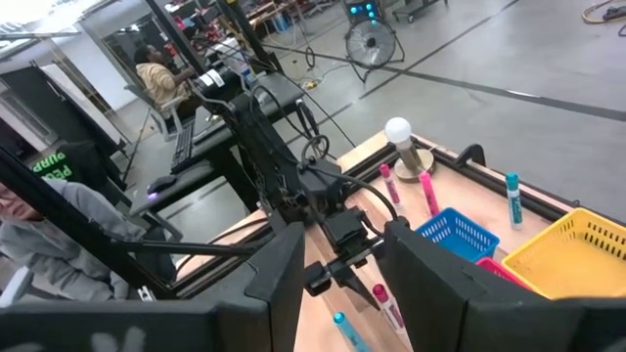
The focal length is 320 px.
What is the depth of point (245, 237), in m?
0.852
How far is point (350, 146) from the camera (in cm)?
265.8
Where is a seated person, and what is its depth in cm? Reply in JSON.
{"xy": [160, 83], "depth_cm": 322.6}
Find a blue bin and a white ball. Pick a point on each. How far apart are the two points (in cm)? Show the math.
Blue bin: pixel (458, 235), depth ≈ 58.2 cm
White ball: pixel (398, 131), depth ≈ 69.1 cm
Gap in the image plane ≈ 22.2 cm
Depth gap = 69.1 - 58.2 = 10.9 cm
Distance = √(gap in the image plane² + depth gap²) = √(22.2² + 10.9²) = 24.7 cm
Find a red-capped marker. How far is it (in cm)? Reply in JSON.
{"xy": [384, 303], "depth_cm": 45.5}
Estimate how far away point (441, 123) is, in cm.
236.5
